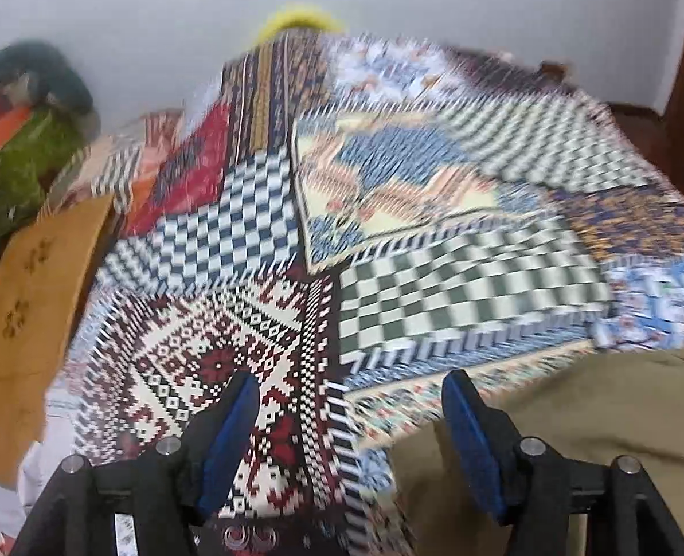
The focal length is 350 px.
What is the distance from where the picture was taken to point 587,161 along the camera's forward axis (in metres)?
0.347

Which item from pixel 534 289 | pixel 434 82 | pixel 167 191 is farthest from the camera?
pixel 434 82

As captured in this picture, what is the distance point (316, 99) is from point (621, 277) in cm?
42.0

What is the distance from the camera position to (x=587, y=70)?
1.254m

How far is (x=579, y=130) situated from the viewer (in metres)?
0.370

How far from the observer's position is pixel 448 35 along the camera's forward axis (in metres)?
1.150

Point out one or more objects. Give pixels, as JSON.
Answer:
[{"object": "plain white wall", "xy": [167, 4]}]

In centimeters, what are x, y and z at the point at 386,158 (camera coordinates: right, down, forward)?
(4.3, -11.8, 33.2)

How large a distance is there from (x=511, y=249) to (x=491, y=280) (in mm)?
52

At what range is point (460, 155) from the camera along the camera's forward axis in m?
0.319

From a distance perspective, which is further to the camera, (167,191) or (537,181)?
(167,191)

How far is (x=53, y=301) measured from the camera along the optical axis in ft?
1.315

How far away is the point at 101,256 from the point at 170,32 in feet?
3.384

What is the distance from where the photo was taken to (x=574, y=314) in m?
0.204

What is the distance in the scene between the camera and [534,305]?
0.688 feet

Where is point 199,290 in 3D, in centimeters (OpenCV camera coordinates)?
(-14.2, 1.2, 33.3)

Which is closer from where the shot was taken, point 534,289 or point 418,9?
point 534,289

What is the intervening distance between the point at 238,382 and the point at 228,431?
2.4 centimetres
